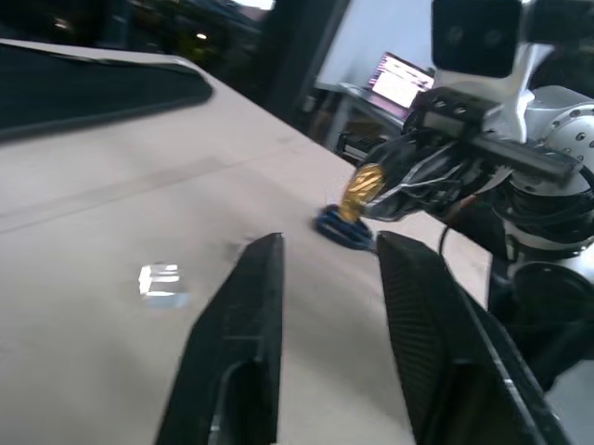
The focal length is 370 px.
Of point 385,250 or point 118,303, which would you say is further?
point 118,303

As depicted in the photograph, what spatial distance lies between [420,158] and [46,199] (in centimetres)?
29.2

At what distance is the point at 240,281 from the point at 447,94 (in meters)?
0.168

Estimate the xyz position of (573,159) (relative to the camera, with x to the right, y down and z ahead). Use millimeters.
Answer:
(122, -28, 162)

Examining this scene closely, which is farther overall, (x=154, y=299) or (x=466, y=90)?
(x=154, y=299)

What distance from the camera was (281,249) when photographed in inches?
3.71

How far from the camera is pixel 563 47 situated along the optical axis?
0.522ft

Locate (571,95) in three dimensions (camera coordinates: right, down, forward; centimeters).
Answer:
(17.7, -8.3, 23.5)

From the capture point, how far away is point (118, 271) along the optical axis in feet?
0.882

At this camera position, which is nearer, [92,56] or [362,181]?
[362,181]

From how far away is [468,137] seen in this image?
17.6 centimetres

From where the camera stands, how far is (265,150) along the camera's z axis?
563 millimetres

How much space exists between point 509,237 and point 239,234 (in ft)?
0.817

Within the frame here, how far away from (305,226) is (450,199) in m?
0.247

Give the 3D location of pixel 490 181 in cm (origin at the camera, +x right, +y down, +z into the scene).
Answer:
(10.4, -2.3, 19.7)

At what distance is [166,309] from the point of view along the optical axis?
259 millimetres

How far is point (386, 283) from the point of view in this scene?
100 millimetres

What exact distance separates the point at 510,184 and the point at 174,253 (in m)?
0.269

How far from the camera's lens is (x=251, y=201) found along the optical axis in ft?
1.386

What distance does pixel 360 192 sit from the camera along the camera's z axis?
6.15 inches

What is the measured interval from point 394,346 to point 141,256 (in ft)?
0.817

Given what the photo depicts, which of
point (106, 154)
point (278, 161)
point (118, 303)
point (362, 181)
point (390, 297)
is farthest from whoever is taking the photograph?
point (278, 161)

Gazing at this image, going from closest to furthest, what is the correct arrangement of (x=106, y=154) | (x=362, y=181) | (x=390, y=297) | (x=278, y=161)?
(x=390, y=297)
(x=362, y=181)
(x=106, y=154)
(x=278, y=161)
